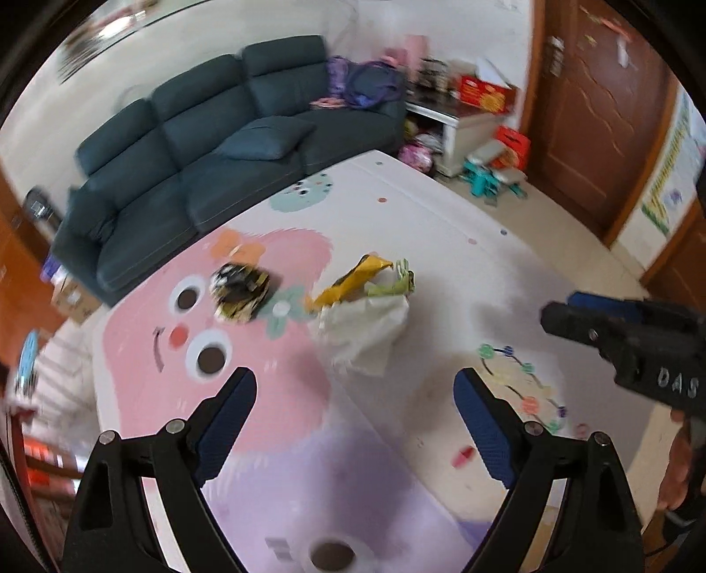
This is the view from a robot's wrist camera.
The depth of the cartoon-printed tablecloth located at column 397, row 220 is 36.4 centimetres.
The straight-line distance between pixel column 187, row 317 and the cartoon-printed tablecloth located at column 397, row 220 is 31.6 centimetres.
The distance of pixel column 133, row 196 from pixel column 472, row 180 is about 201.2 centimetres.
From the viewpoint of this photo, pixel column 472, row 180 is 138.5 centimetres away.
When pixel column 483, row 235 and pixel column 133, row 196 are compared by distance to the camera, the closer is pixel column 483, row 235.
